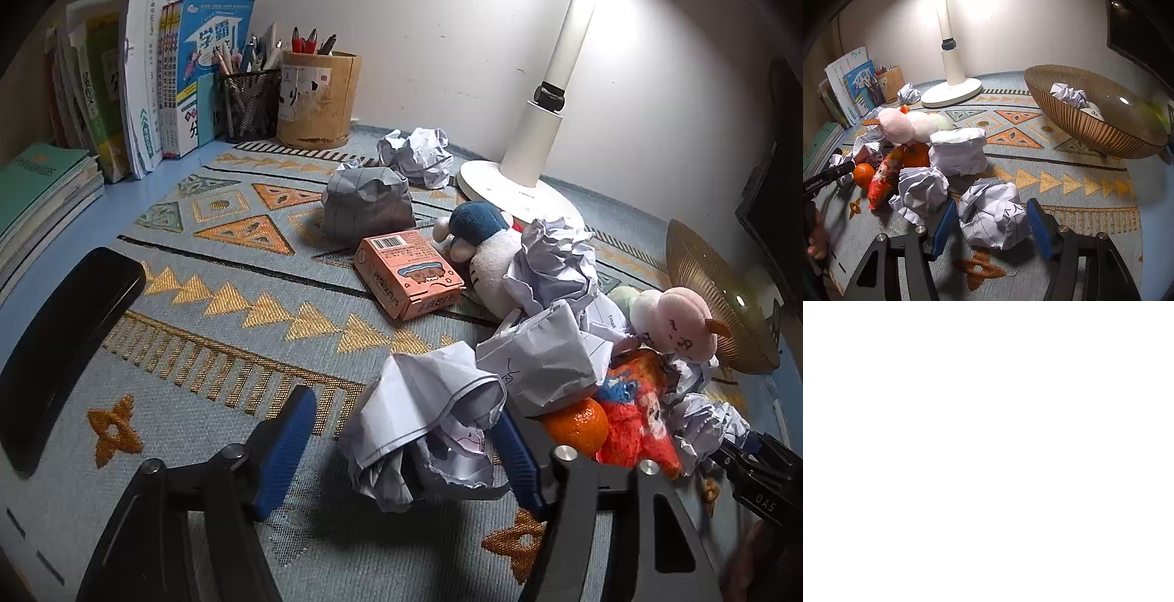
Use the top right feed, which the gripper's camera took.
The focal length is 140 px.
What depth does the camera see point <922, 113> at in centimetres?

15.1

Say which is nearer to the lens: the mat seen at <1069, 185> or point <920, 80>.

mat seen at <1069, 185>

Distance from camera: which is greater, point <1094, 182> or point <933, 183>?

point <1094, 182>

